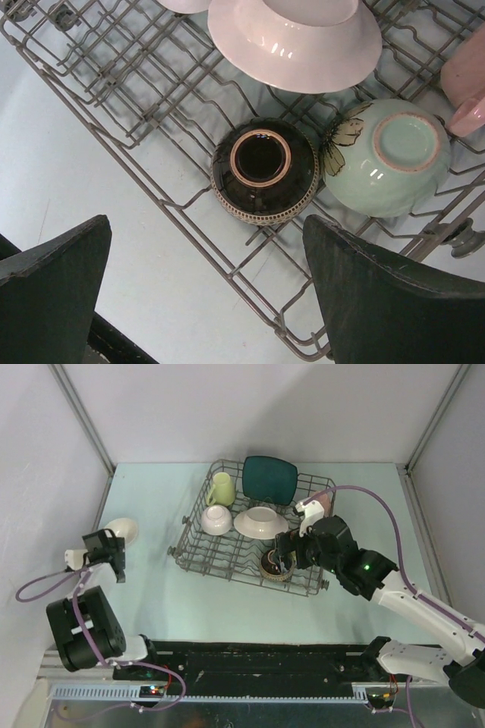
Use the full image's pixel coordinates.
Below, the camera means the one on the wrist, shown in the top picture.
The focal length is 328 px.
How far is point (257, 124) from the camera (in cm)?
31.3
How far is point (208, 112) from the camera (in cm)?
38.1
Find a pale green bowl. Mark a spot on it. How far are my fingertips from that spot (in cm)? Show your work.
Where the fingertips would meet: at (204, 222), depth ≈ 14.9 cm
Pale green bowl: at (386, 155), depth ≈ 27.1 cm
Forward = object depth - fingertip depth = 27.1 - 14.9 = 12.2 cm
Right of the fingertips ≈ 15.1 cm
Down from the fingertips ≈ -4.0 cm
Distance = √(forward² + right² + down²) = √(12.2² + 15.1² + (-4.0)²) = 19.8 cm
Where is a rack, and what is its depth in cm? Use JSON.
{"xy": [132, 99], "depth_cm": 40.2}
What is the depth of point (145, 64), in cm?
40.4
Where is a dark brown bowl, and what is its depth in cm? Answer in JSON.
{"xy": [264, 171], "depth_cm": 29.1}
